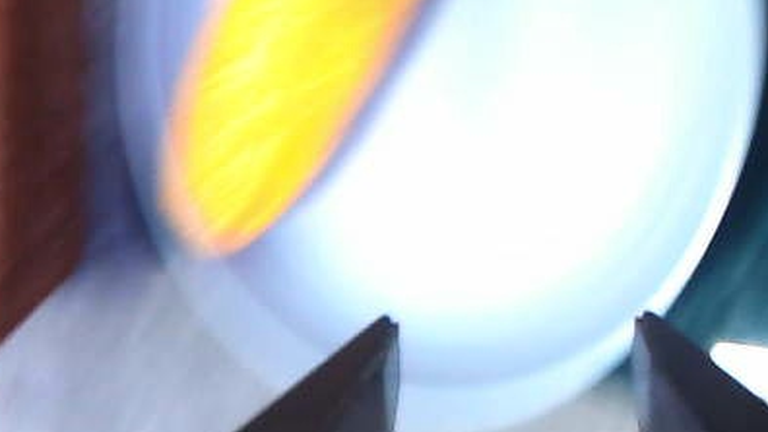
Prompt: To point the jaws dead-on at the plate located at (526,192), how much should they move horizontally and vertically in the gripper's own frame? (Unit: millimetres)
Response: right by 3, then down by 31

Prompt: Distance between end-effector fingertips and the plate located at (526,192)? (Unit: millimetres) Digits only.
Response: 120

